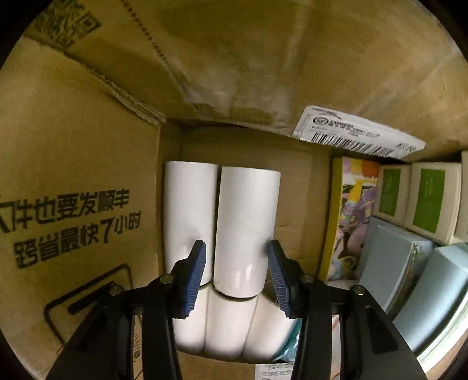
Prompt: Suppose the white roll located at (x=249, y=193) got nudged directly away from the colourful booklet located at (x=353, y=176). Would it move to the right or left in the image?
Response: left

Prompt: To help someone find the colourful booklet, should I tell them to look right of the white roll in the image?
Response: yes

